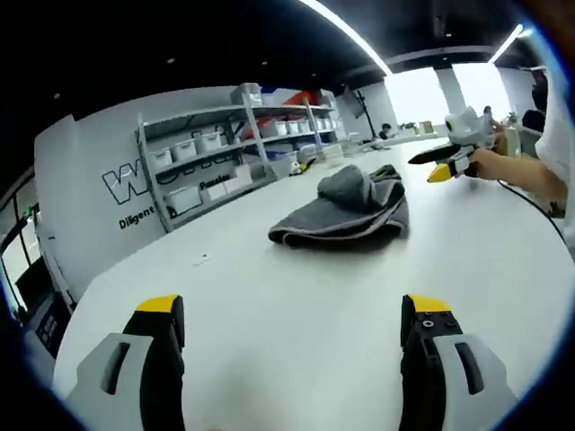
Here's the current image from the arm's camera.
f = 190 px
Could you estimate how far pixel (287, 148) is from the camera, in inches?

151.1

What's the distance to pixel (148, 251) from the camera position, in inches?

22.5

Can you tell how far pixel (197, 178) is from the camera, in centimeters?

245.7

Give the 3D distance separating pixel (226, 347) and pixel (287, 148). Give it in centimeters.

401.1

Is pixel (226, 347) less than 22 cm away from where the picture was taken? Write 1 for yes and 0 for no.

1

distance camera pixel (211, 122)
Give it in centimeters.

250.4

